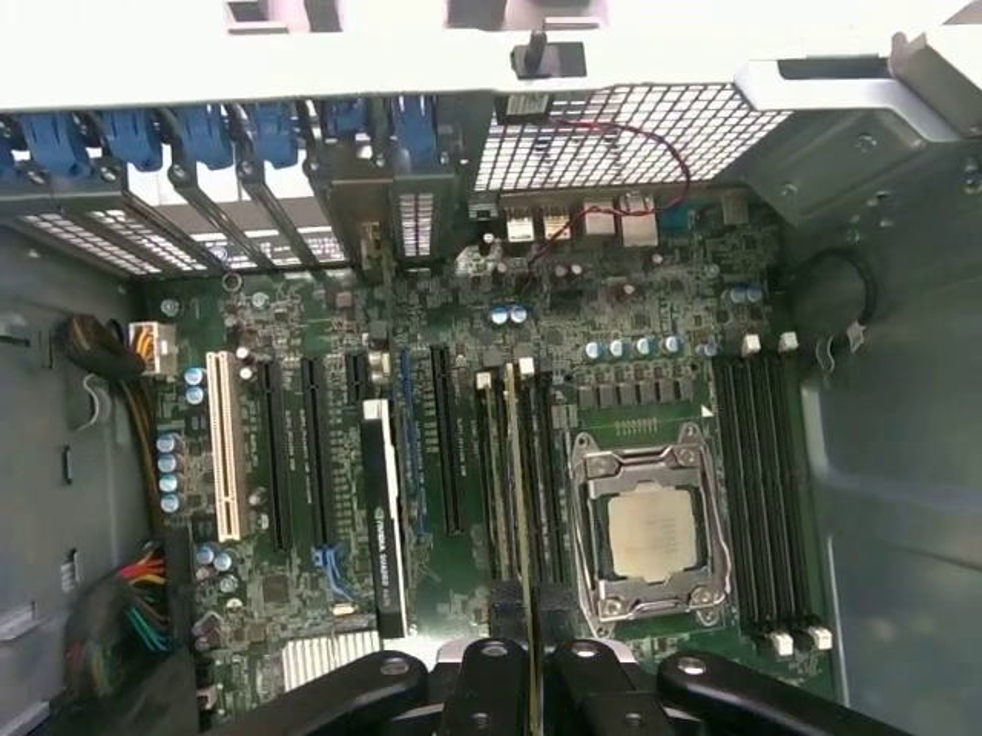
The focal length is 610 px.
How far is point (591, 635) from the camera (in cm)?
29.7
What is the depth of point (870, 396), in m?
0.276
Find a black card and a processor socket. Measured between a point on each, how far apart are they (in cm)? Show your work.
Black card: pixel (381, 523), depth ~ 22.4 cm
Processor socket: pixel (652, 529), depth ~ 29.8 cm
Gap in the image plane ~ 12.2 cm
Depth gap = 29.8 - 22.4 = 7.4 cm
Straight-line distance = sqrt(gap in the image plane**2 + depth gap**2) = sqrt(12.2**2 + 7.4**2) = 14.3 cm
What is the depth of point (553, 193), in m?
0.277
